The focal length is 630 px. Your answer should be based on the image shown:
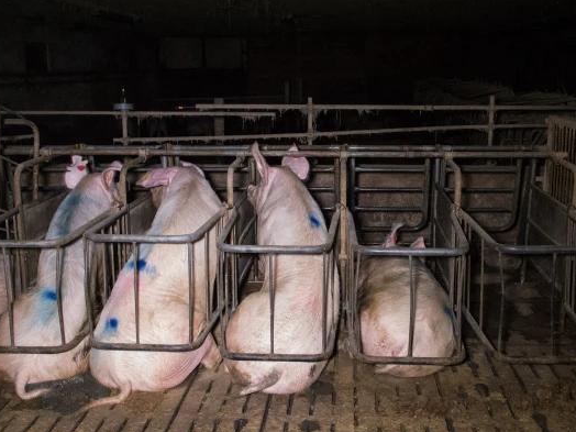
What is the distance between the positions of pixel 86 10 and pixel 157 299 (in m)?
9.54

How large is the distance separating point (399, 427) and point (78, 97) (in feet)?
41.3

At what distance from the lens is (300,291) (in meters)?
3.57

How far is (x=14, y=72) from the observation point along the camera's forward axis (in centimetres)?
1105

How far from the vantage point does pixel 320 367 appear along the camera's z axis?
12.1 feet

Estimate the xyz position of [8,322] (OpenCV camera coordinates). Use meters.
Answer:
(-1.61, 0.61, 3.64)

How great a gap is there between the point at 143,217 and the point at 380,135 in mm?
11162

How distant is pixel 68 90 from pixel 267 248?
459 inches

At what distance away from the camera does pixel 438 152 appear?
4.61 m

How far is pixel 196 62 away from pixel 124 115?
14470 millimetres

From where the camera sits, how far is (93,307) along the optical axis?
411cm

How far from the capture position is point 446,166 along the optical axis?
5.55 m

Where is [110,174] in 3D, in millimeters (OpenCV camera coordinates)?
(-1279, -301, 4545)

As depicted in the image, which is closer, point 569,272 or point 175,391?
point 175,391

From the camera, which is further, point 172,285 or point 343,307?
point 343,307

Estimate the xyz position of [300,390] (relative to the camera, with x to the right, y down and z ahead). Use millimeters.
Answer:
(71, 994, 3624)

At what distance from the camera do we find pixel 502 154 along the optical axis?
4731 mm

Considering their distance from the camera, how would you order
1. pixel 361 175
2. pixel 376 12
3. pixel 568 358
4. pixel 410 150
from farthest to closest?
pixel 376 12, pixel 361 175, pixel 410 150, pixel 568 358

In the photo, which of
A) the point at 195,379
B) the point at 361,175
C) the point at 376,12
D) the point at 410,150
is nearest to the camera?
the point at 195,379

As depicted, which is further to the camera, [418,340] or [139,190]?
[139,190]

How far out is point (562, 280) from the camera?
15.8ft

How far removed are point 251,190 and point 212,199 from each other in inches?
13.3

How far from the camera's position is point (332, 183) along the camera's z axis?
19.8 ft
